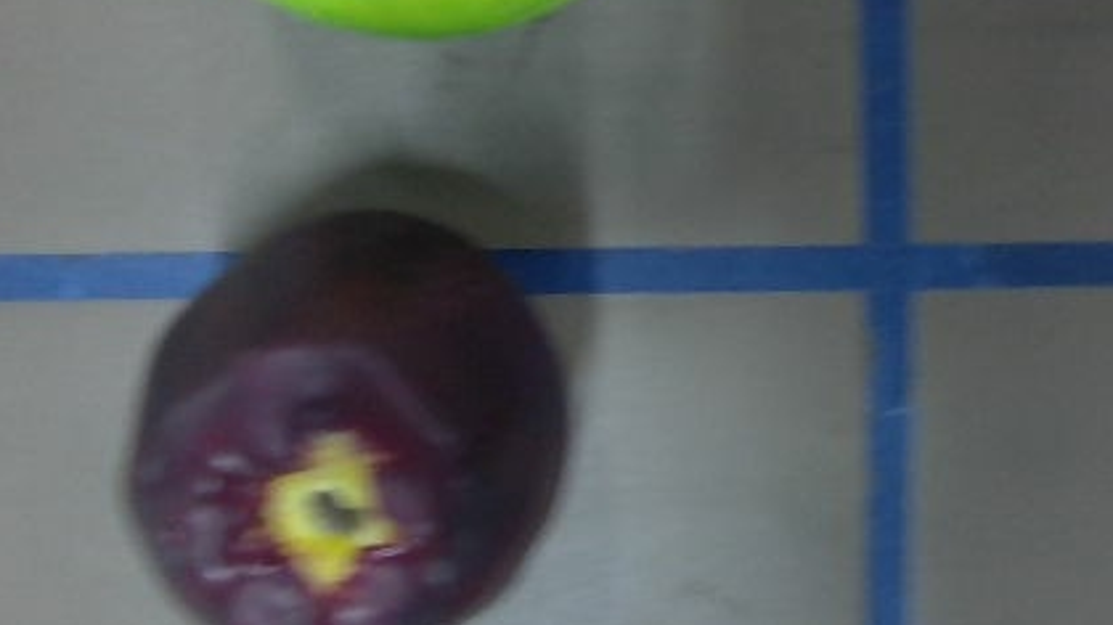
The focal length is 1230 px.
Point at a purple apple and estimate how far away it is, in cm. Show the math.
Pixel: (343, 483)
Edge pixels: (147, 539), (548, 339)
Apparent size = √((548 − 147)² + (539 − 339)²) = 448 px
Actual size ≈ 7.3 cm
Depth = focal length × actual size ÷ apparent size = 1230 × 7.3 ÷ 448 = 20.0 cm
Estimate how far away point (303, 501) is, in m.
0.183
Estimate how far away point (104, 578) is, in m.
0.271
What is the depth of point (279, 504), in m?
0.183
